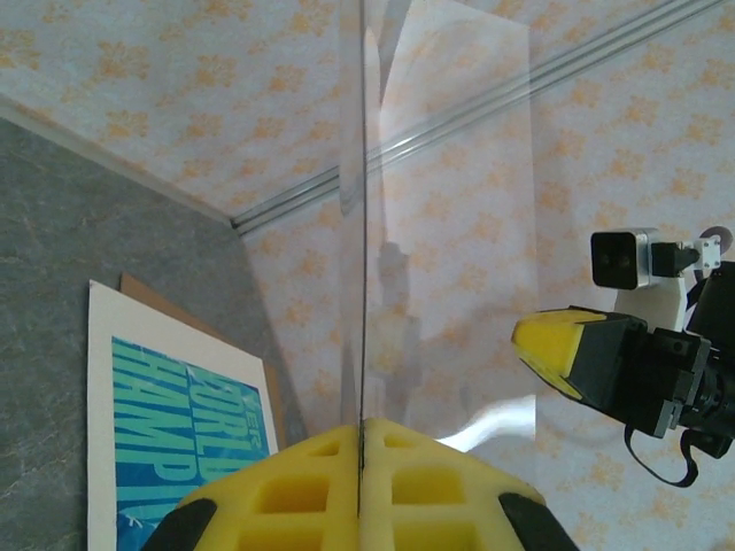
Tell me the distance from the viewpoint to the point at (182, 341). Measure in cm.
Around 50.6 cm
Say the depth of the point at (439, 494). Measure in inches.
Around 2.8 in
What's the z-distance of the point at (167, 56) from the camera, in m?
Around 0.460 m
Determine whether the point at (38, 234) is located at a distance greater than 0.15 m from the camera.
Yep
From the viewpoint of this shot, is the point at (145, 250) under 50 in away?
Yep
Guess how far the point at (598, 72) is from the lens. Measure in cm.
Around 74.6 cm
